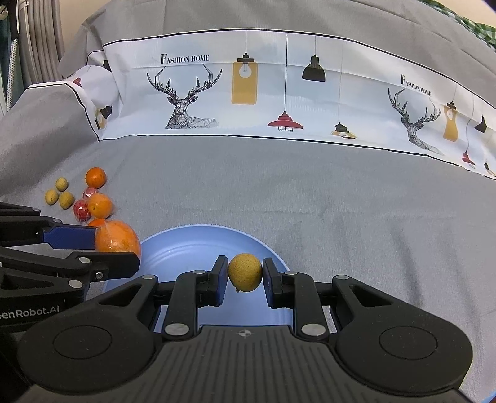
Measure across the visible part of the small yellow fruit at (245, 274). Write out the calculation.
Real size ≈ 2.3 cm
Endpoints: (245, 253), (245, 292)
Size in the image = 292 - 253 = 39 px
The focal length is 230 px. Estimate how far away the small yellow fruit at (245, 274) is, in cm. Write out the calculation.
Depth = focal length · real size / size in the image = 230 · 2.3 / 39 = 13.6 cm
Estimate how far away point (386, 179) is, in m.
0.379
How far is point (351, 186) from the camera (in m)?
0.362
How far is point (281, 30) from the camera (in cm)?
43.6
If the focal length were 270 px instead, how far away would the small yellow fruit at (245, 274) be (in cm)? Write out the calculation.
Depth = focal length · real size / size in the image = 270 · 2.3 / 39 = 15.9 cm
